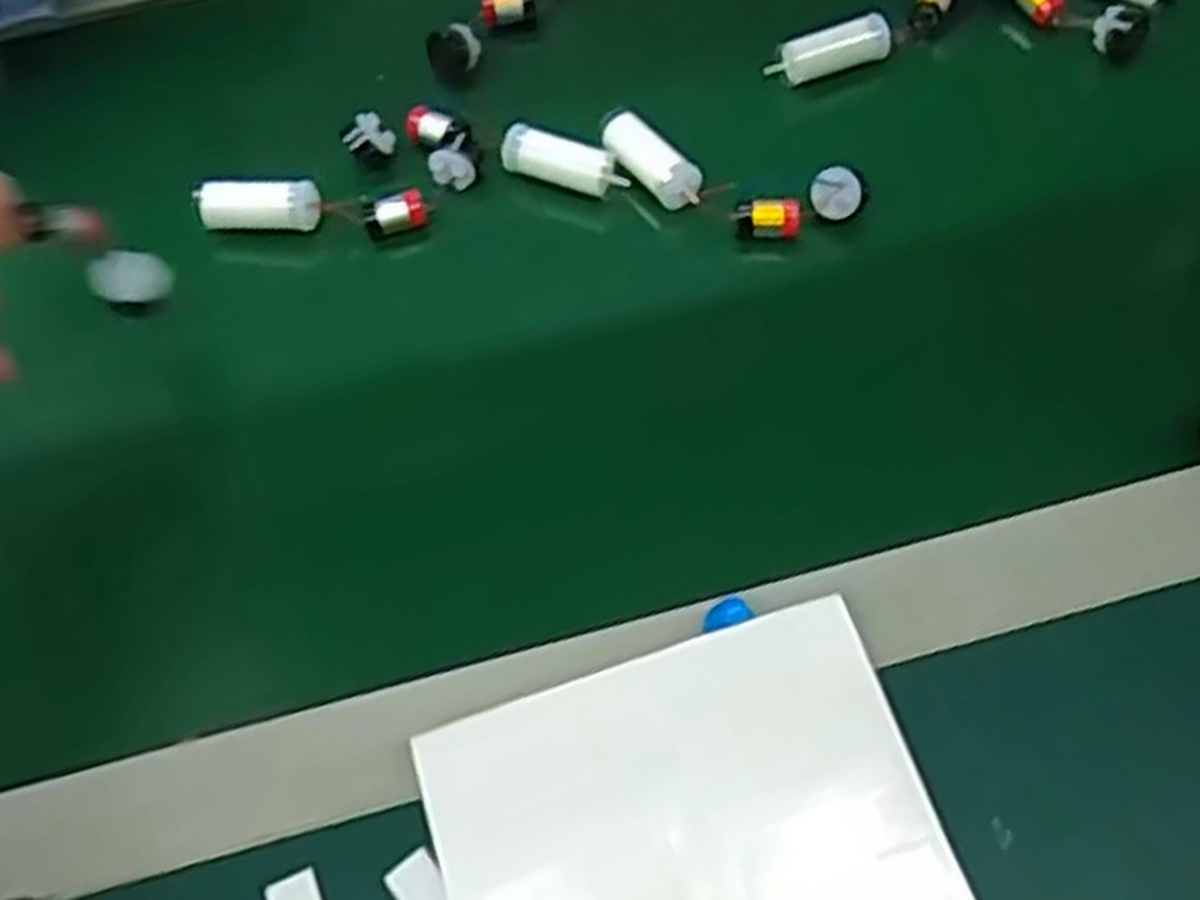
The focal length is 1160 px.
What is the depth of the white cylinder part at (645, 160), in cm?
52.1
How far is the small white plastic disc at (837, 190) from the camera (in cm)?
49.9
